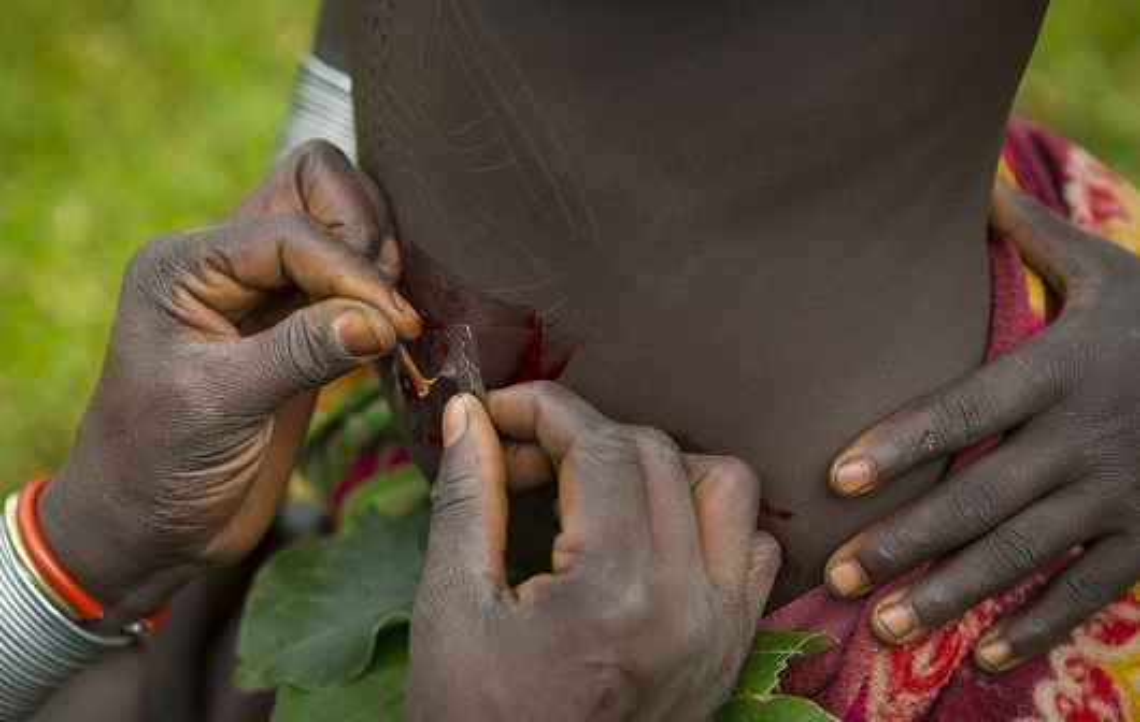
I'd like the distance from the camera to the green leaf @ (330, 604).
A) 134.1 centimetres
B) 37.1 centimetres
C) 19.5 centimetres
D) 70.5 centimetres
D
